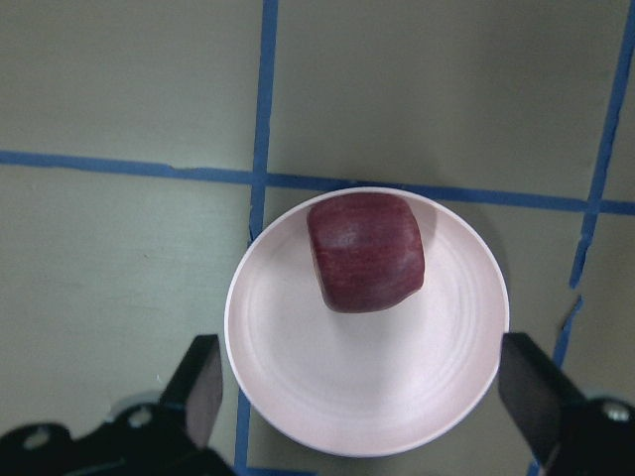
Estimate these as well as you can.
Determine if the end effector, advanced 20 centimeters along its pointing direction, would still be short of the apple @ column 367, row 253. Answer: no
